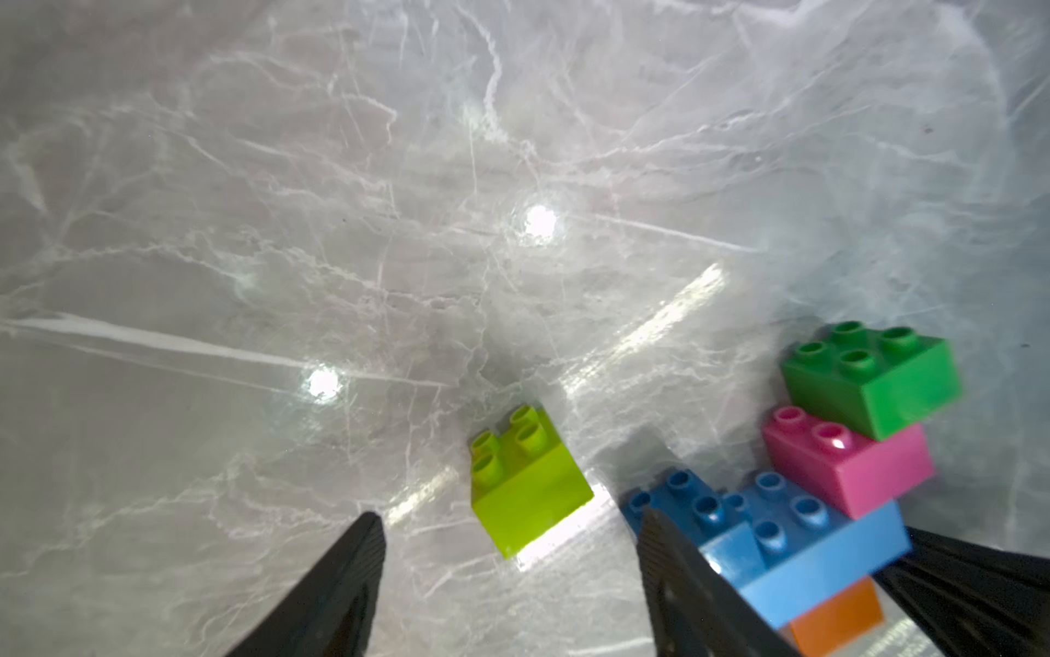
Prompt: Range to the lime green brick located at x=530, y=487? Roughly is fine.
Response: 108mm

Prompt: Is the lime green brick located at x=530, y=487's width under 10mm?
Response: No

